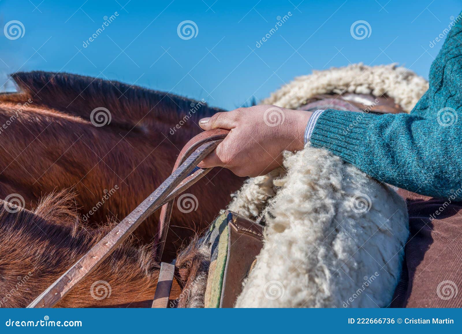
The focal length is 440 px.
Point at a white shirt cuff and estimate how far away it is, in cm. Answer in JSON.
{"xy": [311, 124], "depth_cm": 71.6}
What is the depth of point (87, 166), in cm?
89.0
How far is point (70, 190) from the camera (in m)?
0.867
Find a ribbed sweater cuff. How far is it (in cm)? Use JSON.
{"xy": [342, 133], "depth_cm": 69.1}
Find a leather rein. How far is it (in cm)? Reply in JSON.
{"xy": [137, 217], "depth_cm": 66.0}
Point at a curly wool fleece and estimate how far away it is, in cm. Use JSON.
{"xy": [323, 235], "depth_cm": 60.2}
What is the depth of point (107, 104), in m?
0.985
